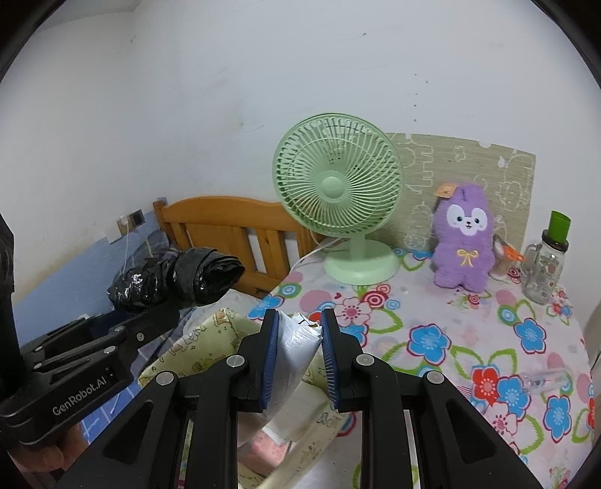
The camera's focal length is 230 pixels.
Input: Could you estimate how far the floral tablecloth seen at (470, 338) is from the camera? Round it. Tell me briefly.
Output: I'd say 28 centimeters.
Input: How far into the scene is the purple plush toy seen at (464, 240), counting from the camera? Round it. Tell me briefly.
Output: It's roughly 36 centimeters from the lens.
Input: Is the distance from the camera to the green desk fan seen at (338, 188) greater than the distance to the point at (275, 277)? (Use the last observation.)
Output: Nope
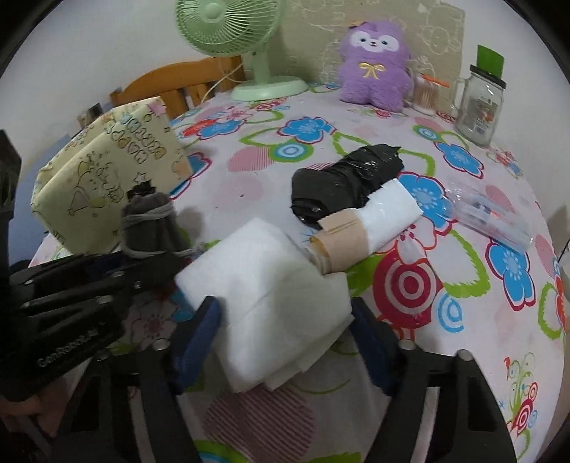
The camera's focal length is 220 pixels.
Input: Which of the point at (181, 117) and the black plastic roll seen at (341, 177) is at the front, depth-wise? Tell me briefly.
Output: The black plastic roll seen at (341, 177), I think.
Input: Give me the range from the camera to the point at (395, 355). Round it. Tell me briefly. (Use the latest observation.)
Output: I'd say 6 centimeters.
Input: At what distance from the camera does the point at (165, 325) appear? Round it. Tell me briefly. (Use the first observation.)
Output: The depth is 13 centimeters.
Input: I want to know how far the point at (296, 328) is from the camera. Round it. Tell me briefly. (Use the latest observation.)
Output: Roughly 10 centimeters from the viewpoint.
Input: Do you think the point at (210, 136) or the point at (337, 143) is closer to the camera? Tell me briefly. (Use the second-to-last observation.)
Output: The point at (337, 143) is in front.
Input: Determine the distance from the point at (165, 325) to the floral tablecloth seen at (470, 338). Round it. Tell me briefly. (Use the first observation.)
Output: Just about 40 centimeters.
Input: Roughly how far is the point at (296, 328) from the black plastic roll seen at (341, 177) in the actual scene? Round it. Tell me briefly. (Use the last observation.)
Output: 10 centimeters
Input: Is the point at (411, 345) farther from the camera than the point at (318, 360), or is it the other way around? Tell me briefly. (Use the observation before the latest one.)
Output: The point at (411, 345) is further away.
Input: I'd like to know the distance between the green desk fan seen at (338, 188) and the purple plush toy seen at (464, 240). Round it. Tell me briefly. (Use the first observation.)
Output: I get 27 centimeters.
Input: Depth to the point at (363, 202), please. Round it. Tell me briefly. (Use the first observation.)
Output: The depth is 34 centimeters.
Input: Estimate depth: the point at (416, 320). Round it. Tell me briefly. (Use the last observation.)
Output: That's 11 centimeters.
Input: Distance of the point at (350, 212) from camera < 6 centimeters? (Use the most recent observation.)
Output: Nope
